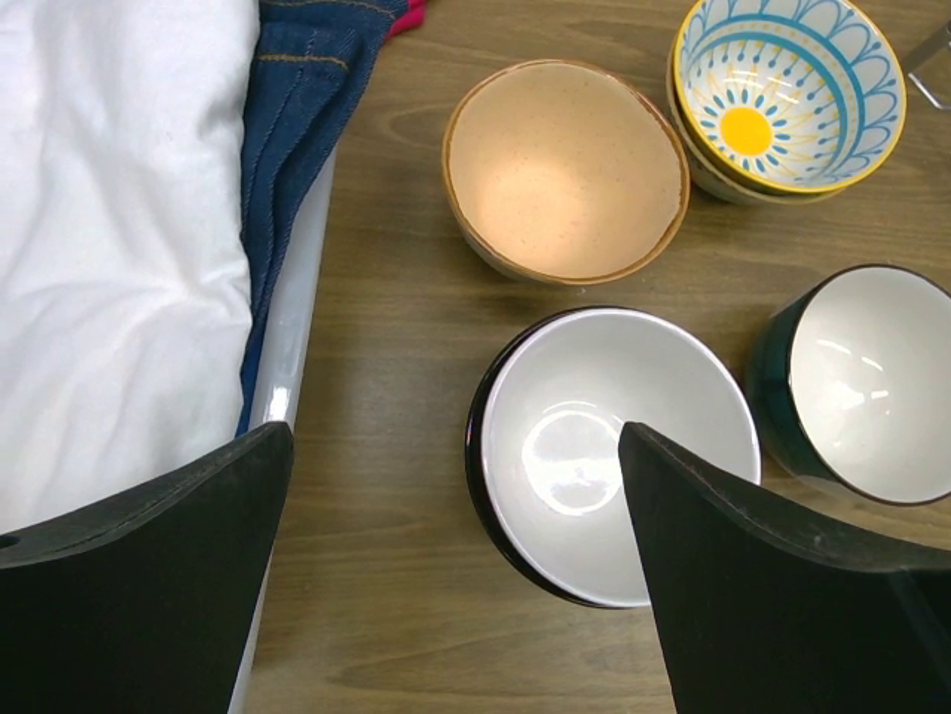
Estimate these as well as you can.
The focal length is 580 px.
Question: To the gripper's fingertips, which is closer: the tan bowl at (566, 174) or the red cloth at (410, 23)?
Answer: the tan bowl

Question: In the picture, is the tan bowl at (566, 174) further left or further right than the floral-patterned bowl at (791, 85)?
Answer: left

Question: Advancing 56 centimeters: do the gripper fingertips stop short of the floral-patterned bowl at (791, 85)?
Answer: no

